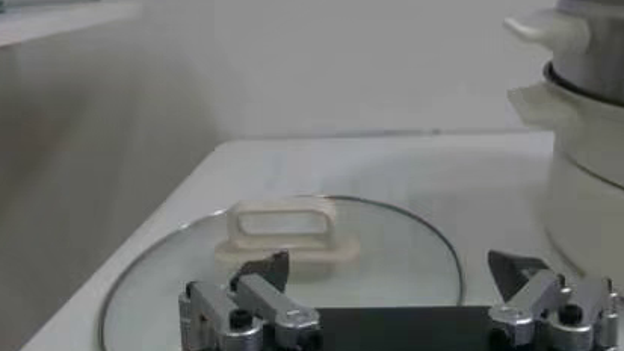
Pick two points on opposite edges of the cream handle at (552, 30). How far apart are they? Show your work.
True size ≈ 5.1 cm
Endpoints: (521, 19), (588, 43)
Apparent size = √((588 − 521)² + (43 − 19)²) = 71 px
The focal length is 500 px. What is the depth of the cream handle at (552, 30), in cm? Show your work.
Depth = focal length × true size / apparent size = 500 × 5.1 / 71 = 35.9 cm
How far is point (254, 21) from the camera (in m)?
0.696
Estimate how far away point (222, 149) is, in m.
0.715
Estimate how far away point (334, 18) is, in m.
0.689
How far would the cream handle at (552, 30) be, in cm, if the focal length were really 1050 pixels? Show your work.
Depth = focal length × true size / apparent size = 1050 × 5.1 / 71 = 75.4 cm
